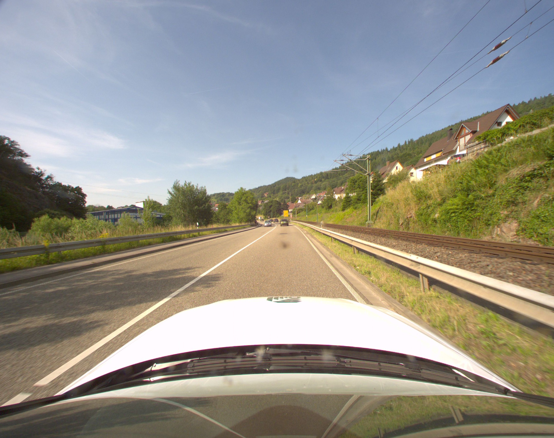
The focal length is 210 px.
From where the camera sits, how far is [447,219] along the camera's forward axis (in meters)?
11.5

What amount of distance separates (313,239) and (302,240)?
115 cm

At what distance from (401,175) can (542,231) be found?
40.1 m

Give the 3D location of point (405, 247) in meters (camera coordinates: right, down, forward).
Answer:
(4.17, 0.98, 6.96)

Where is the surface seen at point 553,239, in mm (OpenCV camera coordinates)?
(9594, 740, 7283)

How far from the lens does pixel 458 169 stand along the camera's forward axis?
1292 cm

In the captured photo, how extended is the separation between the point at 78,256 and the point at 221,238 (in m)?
9.94

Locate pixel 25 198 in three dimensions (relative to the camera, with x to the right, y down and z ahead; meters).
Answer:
(-91.29, -6.69, 74.05)

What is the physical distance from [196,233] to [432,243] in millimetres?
17693

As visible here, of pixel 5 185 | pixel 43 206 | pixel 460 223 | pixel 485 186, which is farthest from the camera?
pixel 43 206

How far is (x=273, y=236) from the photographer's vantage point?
18.0 metres

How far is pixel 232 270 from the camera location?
20.1 feet

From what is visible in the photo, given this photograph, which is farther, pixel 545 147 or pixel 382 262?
pixel 545 147

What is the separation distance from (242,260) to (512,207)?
37.2 feet

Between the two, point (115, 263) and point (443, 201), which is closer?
point (115, 263)

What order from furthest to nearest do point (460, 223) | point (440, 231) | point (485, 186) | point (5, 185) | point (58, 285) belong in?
1. point (5, 185)
2. point (440, 231)
3. point (460, 223)
4. point (485, 186)
5. point (58, 285)

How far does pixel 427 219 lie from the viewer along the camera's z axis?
13.5 meters

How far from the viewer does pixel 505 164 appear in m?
9.32

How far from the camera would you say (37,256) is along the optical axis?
278 inches

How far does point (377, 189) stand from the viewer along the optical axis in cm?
3332

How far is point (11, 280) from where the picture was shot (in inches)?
198

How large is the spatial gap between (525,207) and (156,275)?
44.1 feet

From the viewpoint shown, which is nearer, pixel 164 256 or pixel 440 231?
pixel 164 256
